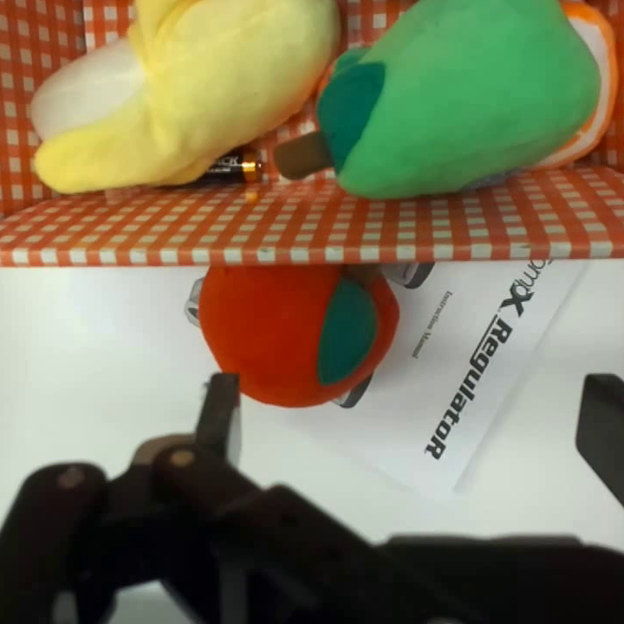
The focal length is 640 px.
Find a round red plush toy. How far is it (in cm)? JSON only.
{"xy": [282, 338], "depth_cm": 23.0}
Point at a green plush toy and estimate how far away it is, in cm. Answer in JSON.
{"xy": [473, 96], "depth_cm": 17.0}
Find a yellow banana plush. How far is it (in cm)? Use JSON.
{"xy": [229, 78], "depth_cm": 22.7}
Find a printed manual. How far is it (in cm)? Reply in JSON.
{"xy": [473, 380], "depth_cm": 29.5}
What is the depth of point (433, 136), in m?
0.177
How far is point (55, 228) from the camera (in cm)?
22.4
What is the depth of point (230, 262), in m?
0.193
